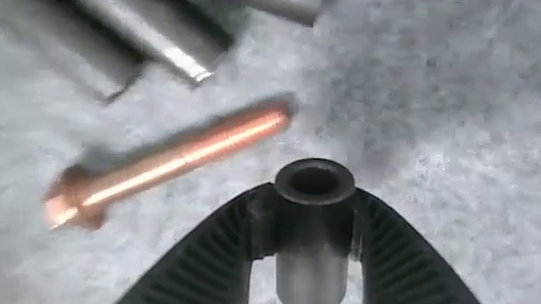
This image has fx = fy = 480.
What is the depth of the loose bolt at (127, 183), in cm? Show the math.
True size: about 6.2 cm
Edge pixels: (45, 210), (253, 144)
Size in pixels = sqrt((253 - 45)^2 + (210 - 144)^2) = 218 px
Distance = focal length * true size / size in pixels = 480 * 6.2 / 218 = 13.7 cm
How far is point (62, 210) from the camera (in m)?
0.137
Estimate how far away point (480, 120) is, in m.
0.142
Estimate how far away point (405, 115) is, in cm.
14.2
